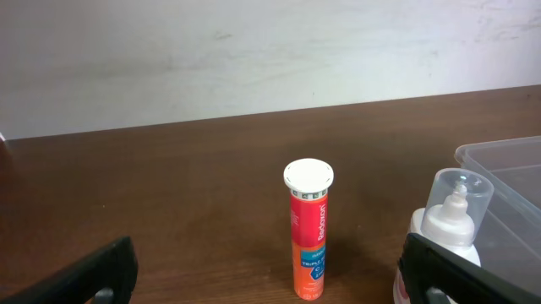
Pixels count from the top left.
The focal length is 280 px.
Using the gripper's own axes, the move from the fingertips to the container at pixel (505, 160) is 0.230 m to the right, 0.052 m down and 0.166 m forward.
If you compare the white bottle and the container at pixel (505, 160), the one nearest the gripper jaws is the white bottle.
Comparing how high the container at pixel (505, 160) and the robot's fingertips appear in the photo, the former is higher.
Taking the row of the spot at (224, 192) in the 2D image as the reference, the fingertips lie below it.
